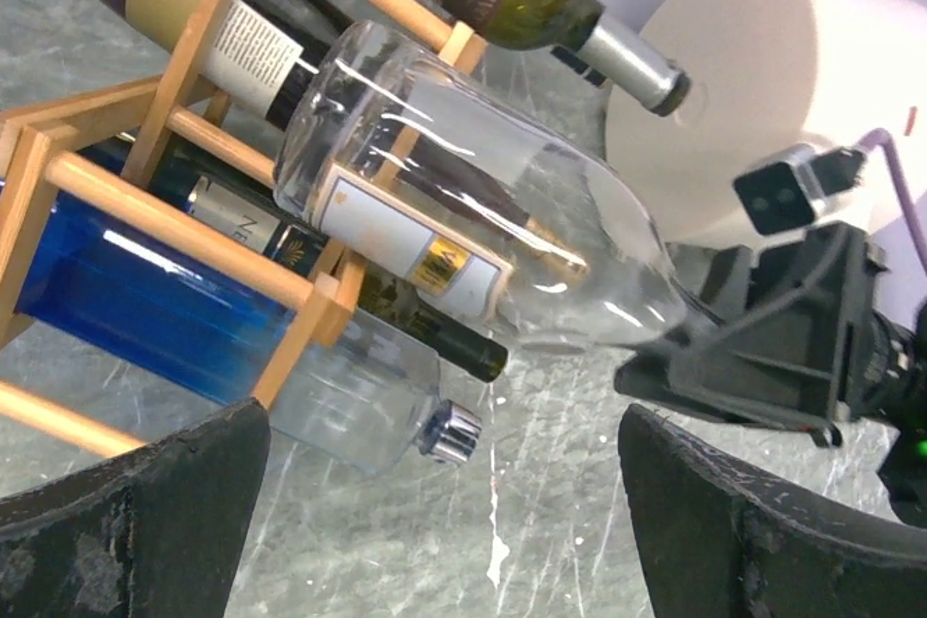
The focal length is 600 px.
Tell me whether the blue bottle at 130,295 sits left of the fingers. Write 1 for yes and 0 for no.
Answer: 1
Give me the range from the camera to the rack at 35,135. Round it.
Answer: around 19 centimeters
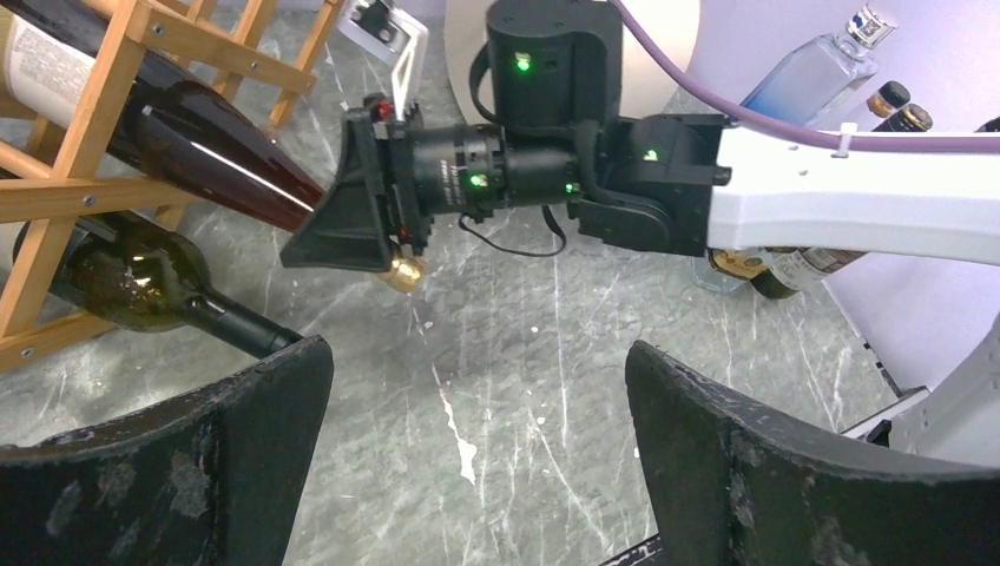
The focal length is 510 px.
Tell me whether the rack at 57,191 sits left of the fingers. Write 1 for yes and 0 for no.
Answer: 1
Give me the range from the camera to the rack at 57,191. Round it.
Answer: around 27 centimeters
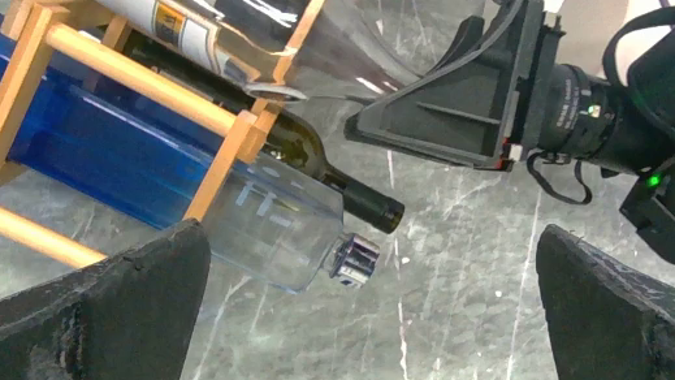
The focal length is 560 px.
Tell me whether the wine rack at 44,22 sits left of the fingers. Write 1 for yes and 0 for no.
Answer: 1
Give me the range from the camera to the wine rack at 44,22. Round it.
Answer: around 26 centimeters
